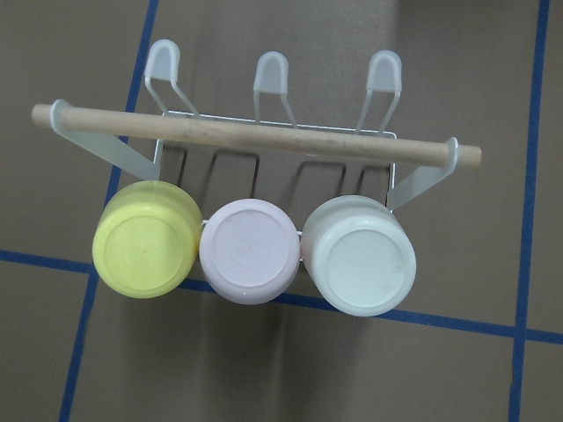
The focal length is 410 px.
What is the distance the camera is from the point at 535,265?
37.5cm

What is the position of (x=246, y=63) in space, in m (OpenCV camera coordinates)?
(-0.036, -0.149, 0.414)

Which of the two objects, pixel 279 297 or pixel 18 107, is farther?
pixel 18 107

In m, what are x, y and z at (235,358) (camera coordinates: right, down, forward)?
(-0.043, 0.137, 0.375)

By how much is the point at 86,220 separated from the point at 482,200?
382 mm

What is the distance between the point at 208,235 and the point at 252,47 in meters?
0.262

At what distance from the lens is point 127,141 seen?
407mm

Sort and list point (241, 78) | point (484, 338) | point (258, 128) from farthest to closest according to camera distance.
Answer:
point (241, 78) → point (484, 338) → point (258, 128)

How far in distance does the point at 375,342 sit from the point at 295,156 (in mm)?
189

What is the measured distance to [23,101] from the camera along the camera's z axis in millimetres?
419

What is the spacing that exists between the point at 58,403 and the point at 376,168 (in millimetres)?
371

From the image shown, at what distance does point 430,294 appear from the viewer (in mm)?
375

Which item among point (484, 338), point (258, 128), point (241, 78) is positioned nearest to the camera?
point (258, 128)

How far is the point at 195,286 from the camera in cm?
38.4

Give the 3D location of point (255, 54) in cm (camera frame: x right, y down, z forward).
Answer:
(-2.8, -15.9, 41.5)

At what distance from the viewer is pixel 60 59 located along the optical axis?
0.424 meters

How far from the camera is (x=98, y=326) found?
15.10 inches

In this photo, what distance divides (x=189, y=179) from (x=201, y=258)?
0.181 metres

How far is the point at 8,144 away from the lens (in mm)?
413

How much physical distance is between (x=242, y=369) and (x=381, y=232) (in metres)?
0.221

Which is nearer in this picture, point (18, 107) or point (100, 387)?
point (100, 387)

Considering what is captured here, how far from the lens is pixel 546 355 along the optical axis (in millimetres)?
364

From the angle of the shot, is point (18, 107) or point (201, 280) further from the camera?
point (18, 107)
